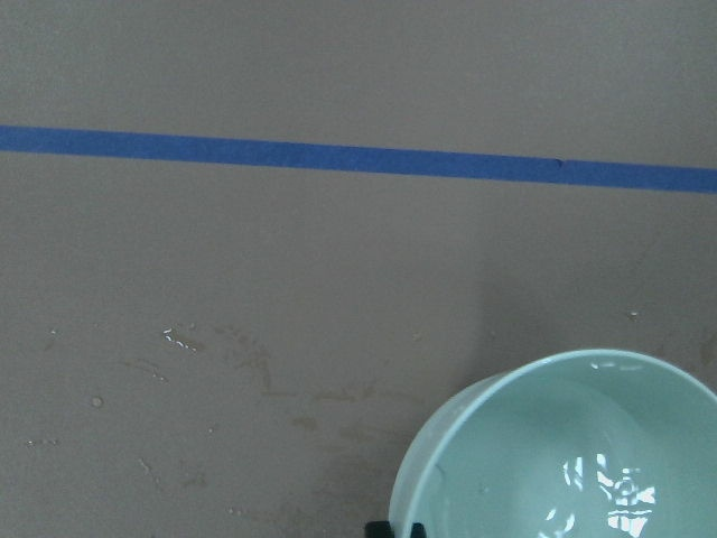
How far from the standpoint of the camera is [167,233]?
202mm

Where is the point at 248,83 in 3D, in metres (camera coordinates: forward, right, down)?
(0.206, -0.044, -0.074)

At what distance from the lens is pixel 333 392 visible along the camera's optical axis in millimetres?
203

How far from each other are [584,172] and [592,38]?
0.183 feet

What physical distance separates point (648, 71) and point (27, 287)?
0.263m

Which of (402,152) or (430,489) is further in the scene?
(402,152)

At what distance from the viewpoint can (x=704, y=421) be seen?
170 millimetres

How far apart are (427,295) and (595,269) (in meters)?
0.069

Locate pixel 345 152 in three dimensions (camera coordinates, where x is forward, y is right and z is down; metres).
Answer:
(0.207, -0.005, -0.047)

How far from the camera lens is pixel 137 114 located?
20.4cm

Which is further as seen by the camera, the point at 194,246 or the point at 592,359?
the point at 194,246

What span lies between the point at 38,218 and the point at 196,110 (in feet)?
0.242

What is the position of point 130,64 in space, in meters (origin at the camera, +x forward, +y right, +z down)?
(0.204, -0.090, -0.081)

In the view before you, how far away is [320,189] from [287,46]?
0.194 ft

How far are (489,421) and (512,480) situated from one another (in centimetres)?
2.3

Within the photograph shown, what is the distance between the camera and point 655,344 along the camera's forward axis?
20.9 centimetres

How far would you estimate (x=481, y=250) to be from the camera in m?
0.208

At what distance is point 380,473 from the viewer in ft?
0.665

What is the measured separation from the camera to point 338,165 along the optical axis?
0.677ft

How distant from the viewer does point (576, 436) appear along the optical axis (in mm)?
188

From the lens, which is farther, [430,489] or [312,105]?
[312,105]
